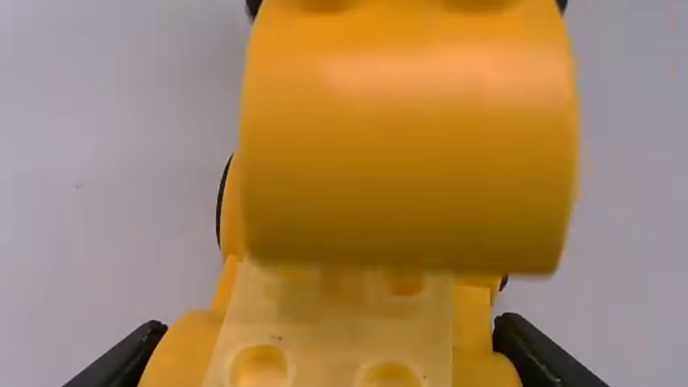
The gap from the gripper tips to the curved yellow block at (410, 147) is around 5.7 cm.
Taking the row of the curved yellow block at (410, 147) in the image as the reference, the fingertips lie below it.
